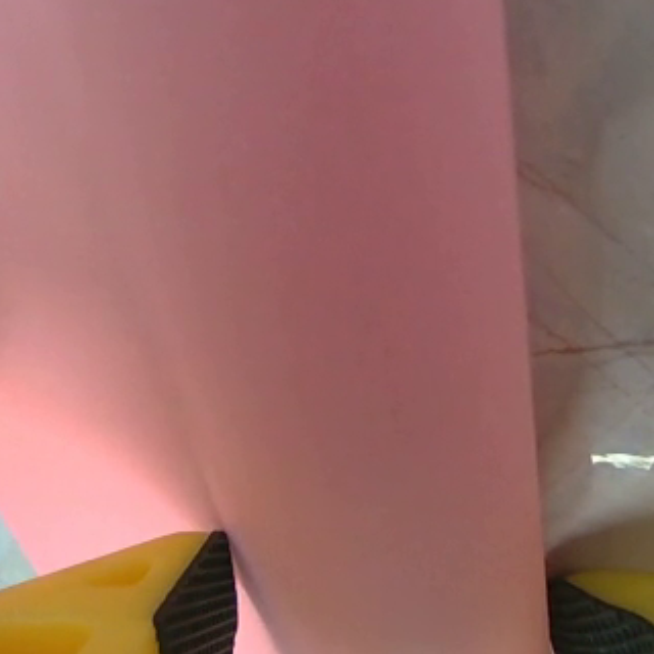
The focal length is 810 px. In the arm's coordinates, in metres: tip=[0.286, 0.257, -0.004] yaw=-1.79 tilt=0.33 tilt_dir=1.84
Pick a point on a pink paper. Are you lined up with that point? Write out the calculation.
Pink paper: at (168, 82)
Spot straight below the gripper: (416, 571)
Offset right in the picture ~ -0.019 m
Offset up in the picture ~ 0.058 m
Picture right, in the arm's axes = (cos(yaw), sin(yaw)) = (cos(-1.79), sin(-1.79)) = (-0.217, -0.976)
Picture up, in the arm's axes = (-sin(yaw), cos(yaw)) = (0.976, -0.217)
Move = offset right * picture right + offset up * picture up = -0.019 * (-0.217, -0.976) + 0.058 * (0.976, -0.217) = (0.061, 0.006) m
Goal = tip + move = (0.286, 0.257) + (0.061, 0.006) = (0.347, 0.263) m
Length of the move = sqrt(0.061**2 + 0.006**2) = 0.061 m
Lined up (within 0.02 m)? 0.061 >= 0.02, so no
